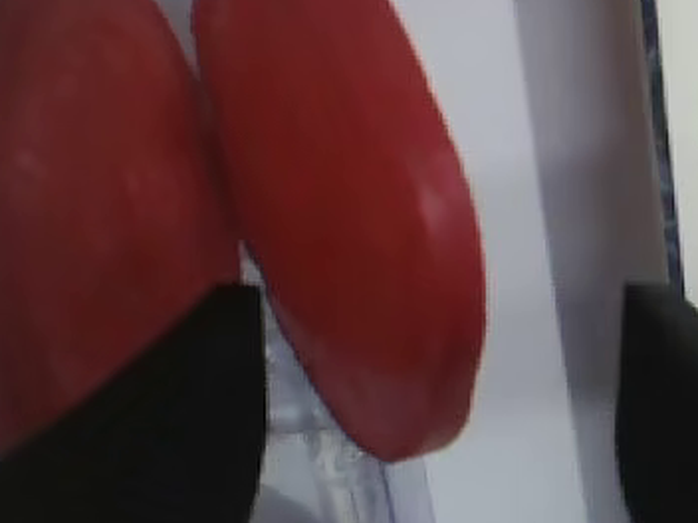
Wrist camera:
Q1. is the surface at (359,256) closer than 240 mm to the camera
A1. Yes

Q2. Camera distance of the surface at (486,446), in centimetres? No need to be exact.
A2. The surface at (486,446) sits about 21 cm away.

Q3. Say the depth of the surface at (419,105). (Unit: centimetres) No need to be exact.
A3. About 11 cm.

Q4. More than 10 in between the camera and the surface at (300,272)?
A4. No

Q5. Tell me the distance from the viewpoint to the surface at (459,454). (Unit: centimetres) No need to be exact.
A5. Around 21 cm.

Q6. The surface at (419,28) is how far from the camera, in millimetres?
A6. Roughly 177 mm from the viewpoint.

